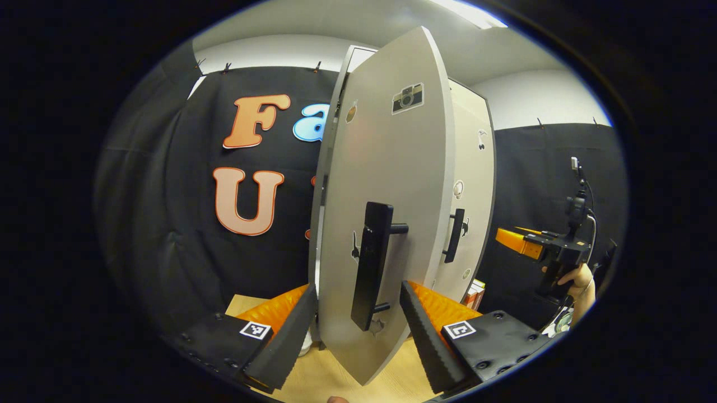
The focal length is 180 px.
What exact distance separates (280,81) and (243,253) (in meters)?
0.90

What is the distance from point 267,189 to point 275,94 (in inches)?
19.41

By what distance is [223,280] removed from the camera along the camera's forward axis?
0.60 metres

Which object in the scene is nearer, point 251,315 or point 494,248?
point 251,315

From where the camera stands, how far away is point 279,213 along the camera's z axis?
664 mm

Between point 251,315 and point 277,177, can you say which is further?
point 277,177

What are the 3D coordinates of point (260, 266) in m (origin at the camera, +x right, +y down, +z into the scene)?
(-0.435, 0.313, 0.659)

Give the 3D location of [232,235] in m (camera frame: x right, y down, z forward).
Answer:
(-0.532, 0.152, 0.605)

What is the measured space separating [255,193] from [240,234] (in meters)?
0.21

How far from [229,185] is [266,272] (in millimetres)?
453

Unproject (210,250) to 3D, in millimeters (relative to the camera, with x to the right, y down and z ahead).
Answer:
(-664, 238, 568)

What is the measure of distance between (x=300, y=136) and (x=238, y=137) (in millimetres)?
273

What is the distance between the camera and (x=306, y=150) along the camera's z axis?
0.67 m

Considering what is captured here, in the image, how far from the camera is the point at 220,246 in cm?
58.7

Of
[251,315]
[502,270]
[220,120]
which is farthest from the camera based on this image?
[502,270]

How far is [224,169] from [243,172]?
0.310 ft

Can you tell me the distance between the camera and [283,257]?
68.7 cm

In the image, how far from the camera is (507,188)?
0.94 metres

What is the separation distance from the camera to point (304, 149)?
0.67 m

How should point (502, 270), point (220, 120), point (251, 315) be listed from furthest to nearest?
1. point (502, 270)
2. point (220, 120)
3. point (251, 315)

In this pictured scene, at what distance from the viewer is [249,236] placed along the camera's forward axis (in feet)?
2.07

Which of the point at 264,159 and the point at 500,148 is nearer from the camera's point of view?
the point at 264,159

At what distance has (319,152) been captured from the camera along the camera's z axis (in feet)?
2.27
